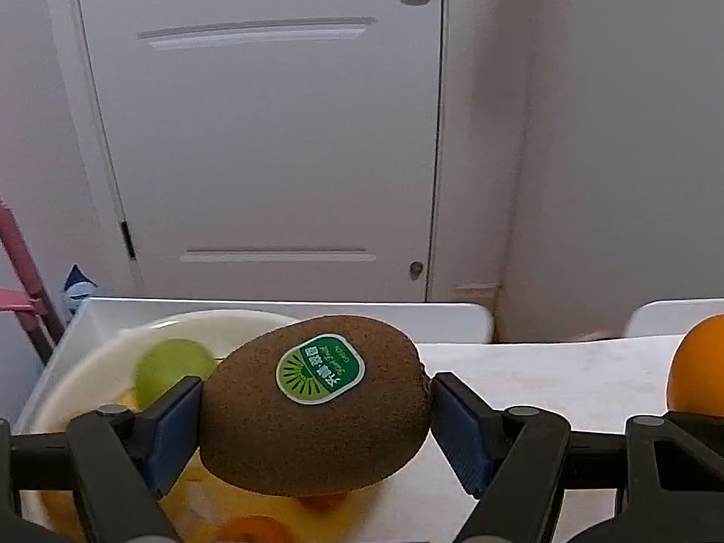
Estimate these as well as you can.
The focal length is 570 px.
**Question:** Is the sign of range_to(the orange at column 252, row 529) minus range_to(the kiwi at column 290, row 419) positive or negative?
(A) negative
(B) positive
**Answer:** (B) positive

**Question:** With a depth crop keeping only points farther than some threshold, which of the kiwi or the orange at column 252, row 529 could be kept while the other is removed?
(A) the kiwi
(B) the orange
**Answer:** (B) the orange

**Question:** Which border of the image, left or right, is nearer to the orange at column 252, row 529?
(A) left
(B) right
**Answer:** (A) left

